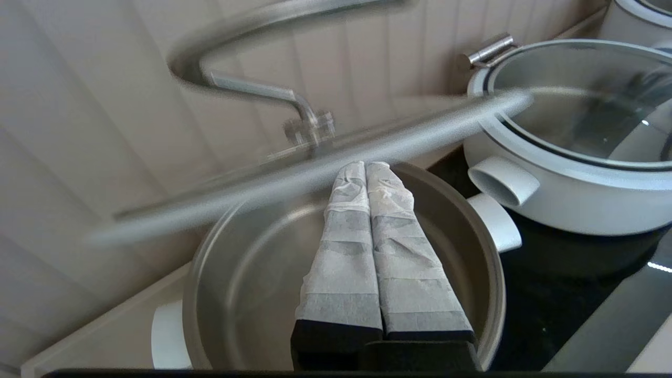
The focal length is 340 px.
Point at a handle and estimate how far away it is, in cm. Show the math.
Pixel: (502, 229)
Edges: (480, 193), (513, 249)
Apparent span = sqrt((513 - 480)^2 + (249 - 193)^2) = 65 px
Real span ≈ 7.0 cm
Depth = focal length * real span / apparent span = 340 * 7.0 / 65 = 36.6 cm
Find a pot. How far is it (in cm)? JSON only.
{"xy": [570, 163], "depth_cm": 38.4}
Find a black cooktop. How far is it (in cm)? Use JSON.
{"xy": [568, 268], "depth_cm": 42.9}
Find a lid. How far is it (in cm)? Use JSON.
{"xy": [596, 118], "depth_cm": 55.3}
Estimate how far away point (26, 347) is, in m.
0.433
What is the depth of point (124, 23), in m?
0.303
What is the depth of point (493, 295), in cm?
30.6
